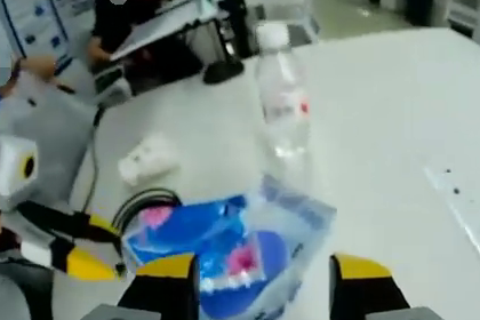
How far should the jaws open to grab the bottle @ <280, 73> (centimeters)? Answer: I'd put it at 5.0 centimeters.
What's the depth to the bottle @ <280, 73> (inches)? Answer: 9.5 inches or so.
